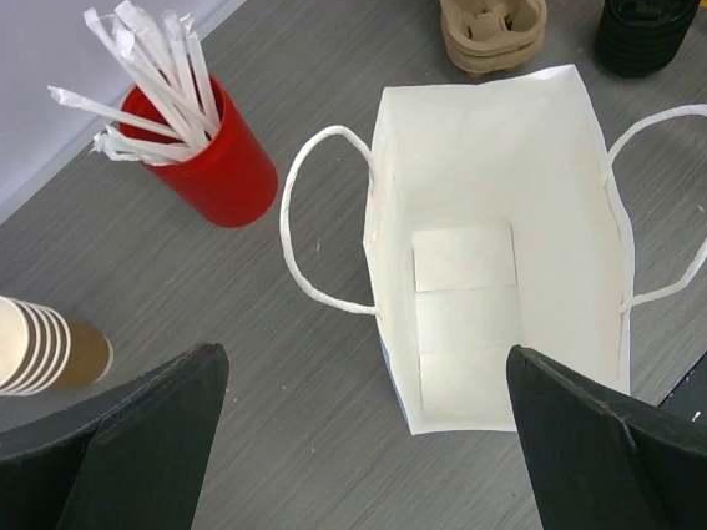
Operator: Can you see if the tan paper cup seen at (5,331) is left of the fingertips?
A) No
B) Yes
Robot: B
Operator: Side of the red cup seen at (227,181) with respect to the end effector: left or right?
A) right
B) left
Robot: B
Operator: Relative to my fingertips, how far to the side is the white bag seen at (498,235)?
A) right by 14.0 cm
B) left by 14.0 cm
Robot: A
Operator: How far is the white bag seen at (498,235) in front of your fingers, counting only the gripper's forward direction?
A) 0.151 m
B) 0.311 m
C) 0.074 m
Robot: B
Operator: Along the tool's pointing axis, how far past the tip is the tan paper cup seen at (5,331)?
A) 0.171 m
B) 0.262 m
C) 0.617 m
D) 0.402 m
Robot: A
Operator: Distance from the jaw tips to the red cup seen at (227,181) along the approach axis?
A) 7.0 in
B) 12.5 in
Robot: B
